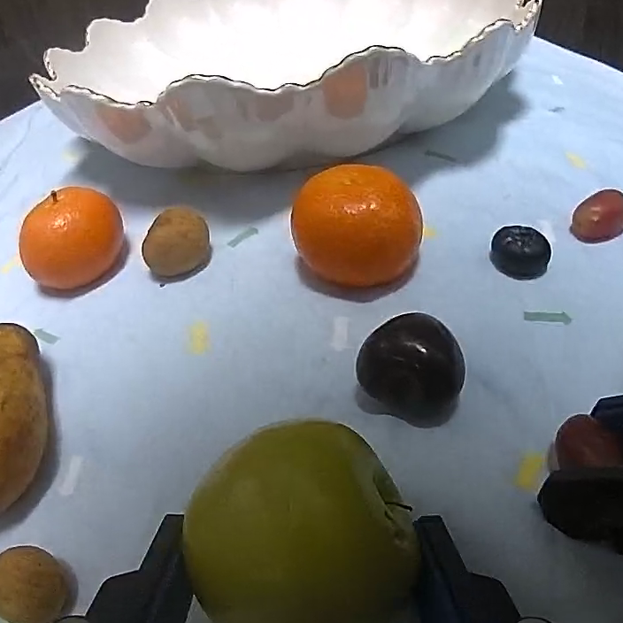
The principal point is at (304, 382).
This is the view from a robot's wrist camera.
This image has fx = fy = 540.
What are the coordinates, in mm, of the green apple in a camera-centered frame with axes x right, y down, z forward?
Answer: (0, 24, 86)
